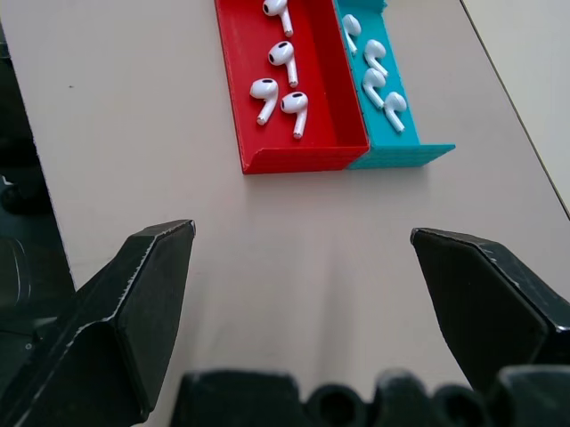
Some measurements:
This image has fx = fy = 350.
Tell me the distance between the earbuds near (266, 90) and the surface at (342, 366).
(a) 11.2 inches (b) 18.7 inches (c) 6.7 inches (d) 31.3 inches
c
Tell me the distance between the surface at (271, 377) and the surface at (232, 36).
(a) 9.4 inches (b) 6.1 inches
a
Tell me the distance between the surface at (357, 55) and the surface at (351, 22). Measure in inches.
1.0 inches
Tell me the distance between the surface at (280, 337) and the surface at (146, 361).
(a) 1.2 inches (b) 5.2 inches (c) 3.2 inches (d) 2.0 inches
b
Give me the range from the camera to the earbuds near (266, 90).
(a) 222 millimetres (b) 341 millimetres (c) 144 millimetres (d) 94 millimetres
a
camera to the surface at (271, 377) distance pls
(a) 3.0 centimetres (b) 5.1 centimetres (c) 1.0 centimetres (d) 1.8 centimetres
b
